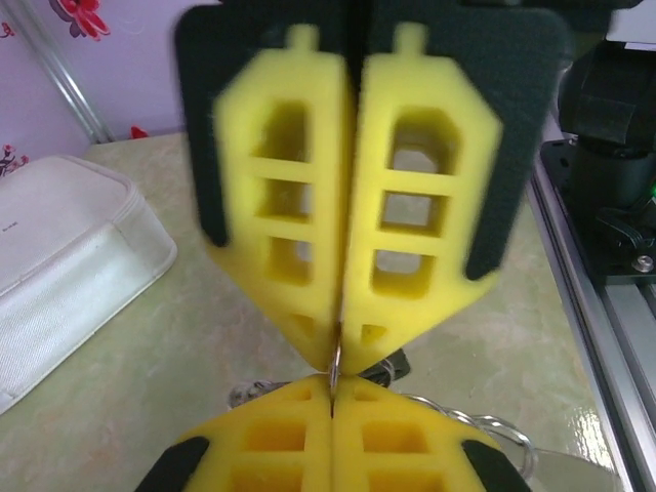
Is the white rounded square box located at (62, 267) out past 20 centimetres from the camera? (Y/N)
Y
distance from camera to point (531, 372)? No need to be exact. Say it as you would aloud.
twenty-eight centimetres
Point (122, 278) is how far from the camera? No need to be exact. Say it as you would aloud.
forty centimetres
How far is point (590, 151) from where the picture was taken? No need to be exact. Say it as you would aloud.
thirty-three centimetres
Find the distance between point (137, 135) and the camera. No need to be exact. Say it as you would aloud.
seventy-nine centimetres
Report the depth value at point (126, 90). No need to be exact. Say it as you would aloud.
seventy-three centimetres
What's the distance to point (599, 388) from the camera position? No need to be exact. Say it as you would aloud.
twenty-seven centimetres
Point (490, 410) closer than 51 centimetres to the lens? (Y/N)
Y
